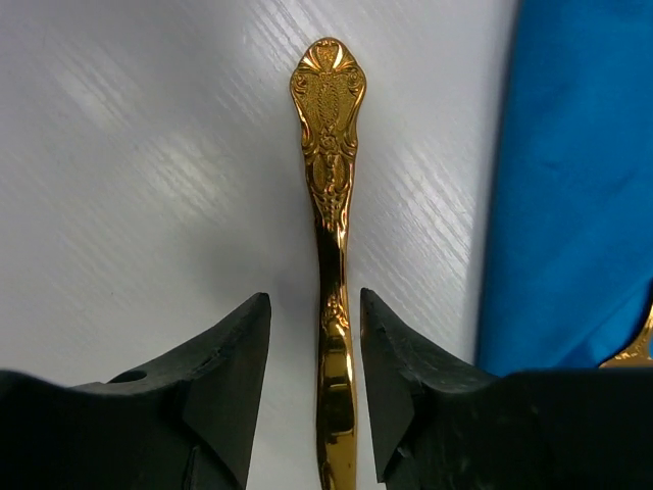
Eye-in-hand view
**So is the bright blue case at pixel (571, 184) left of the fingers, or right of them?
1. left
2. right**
2

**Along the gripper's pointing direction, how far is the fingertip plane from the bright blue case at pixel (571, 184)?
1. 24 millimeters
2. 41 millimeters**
1

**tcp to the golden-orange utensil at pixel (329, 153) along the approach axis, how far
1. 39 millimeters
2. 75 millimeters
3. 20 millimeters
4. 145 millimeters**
1

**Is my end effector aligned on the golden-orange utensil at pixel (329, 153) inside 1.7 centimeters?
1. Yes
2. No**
2

